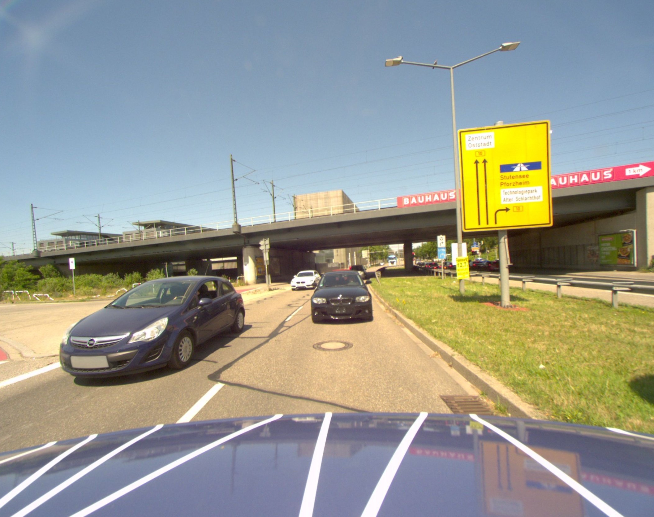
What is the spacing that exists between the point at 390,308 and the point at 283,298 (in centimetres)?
806

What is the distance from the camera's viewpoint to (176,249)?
40.1m

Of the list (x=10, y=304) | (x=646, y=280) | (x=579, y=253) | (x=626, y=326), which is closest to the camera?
(x=626, y=326)

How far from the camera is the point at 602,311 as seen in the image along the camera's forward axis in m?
7.45

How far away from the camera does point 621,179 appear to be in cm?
2053

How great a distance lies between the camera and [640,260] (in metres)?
20.7

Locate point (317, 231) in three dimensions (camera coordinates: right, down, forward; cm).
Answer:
(-114, -296, 3190)

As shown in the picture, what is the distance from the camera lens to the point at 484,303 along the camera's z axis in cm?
988

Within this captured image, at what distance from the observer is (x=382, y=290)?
15468mm

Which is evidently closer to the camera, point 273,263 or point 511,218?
point 511,218

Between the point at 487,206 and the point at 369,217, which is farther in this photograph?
the point at 369,217

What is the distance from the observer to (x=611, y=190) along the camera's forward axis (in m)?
20.7

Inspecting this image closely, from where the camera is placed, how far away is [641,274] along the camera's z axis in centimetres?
1928

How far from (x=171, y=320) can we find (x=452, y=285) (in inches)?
635

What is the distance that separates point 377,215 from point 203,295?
75.1 ft

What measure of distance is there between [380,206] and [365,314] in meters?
21.0

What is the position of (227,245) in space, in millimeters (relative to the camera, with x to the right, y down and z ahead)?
(-12936, -1548, 36747)

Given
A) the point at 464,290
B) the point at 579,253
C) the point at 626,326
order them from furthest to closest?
the point at 579,253, the point at 464,290, the point at 626,326

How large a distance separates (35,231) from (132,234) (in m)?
23.8

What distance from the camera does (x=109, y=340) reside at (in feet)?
12.6

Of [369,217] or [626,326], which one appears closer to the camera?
[626,326]

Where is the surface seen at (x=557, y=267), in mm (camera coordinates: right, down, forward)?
(25911, 1110, 31419)

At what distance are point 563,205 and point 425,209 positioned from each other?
10.9 meters
